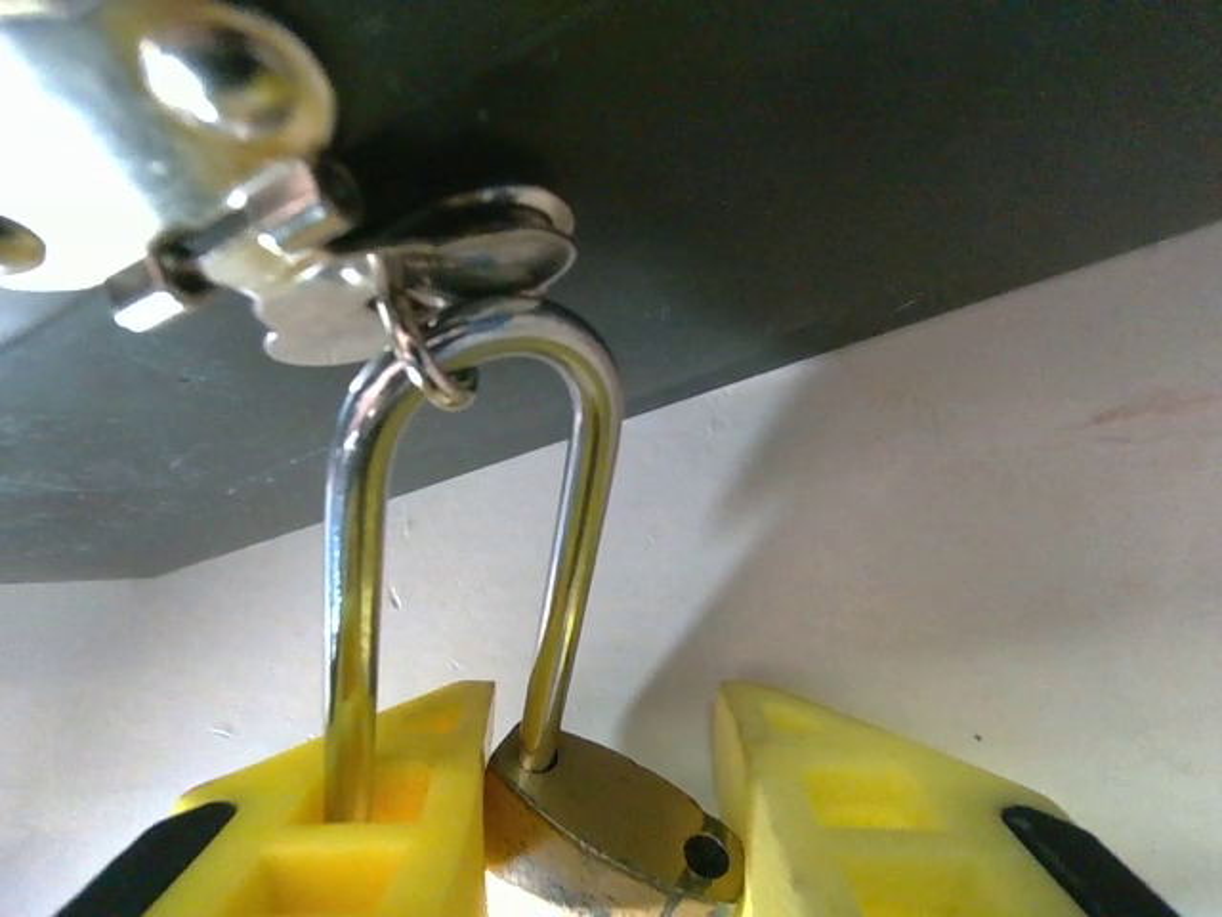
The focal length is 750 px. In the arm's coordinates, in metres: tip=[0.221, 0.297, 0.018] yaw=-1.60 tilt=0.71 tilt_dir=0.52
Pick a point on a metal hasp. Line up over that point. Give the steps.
Metal hasp: at (115, 115)
Where the gripper would land: (617, 727)
Error right in the image ≈ 0.000 m
Error up in the image ≈ 0.045 m
Image right, in the arm's axes = (cos(yaw), sin(yaw)) = (cos(-1.60), sin(-1.60)) = (-0.029, -1.000)
Image up, in the arm's axes = (-sin(yaw), cos(yaw)) = (1.000, -0.029)
Move = error right · image right + error up · image up = 0.000 · (-0.029, -1.000) + 0.045 · (1.000, -0.029) = (0.045, -0.001) m
New position = tip + move = (0.221, 0.297) + (0.045, -0.001) = (0.266, 0.296) m
Distance to move = √(0.045² + (-0.001)²) = 0.045 m
Lined up before the move (within 0.02 m)? 0.045 ≥ 0.02, so no
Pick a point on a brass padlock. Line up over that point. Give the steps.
Brass padlock: at (592, 841)
Where the gripper would land: (617, 727)
Error right in the image ≈ 0.002 m
Error up in the image ≈ -0.009 m
Image right, in the arm's axes = (cos(yaw), sin(yaw)) = (cos(-1.60), sin(-1.60)) = (-0.029, -1.000)
Image up, in the arm's axes = (-sin(yaw), cos(yaw)) = (1.000, -0.029)
Move = error right · image right + error up · image up = 0.002 · (-0.029, -1.000) + (-0.009) · (1.000, -0.029) = (-0.009, -0.002) m
New position = tip + move = (0.221, 0.297) + (-0.009, -0.002) = (0.212, 0.295) m
Distance to move = √((-0.009)² + (-0.002)²) = 0.009 m
Lined up before the move (within 0.02 m)? 0.009 < 0.02, so yes
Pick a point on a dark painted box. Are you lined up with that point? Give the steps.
Dark painted box: at (802, 172)
Where the gripper would land: (617, 727)
Error right in the image ≈ 0.029 m
Error up in the image ≈ 0.052 m
Image right, in the arm's axes = (cos(yaw), sin(yaw)) = (cos(-1.60), sin(-1.60)) = (-0.029, -1.000)
Image up, in the arm's axes = (-sin(yaw), cos(yaw)) = (1.000, -0.029)
Move = error right · image right + error up · image up = 0.029 · (-0.029, -1.000) + 0.052 · (1.000, -0.029) = (0.051, -0.031) m
New position = tip + move = (0.221, 0.297) + (0.051, -0.031) = (0.272, 0.266) m
Distance to move = √(0.051² + (-0.031)²) = 0.060 m
Lined up (within 0.02 m)? 0.060 ≥ 0.02, so no
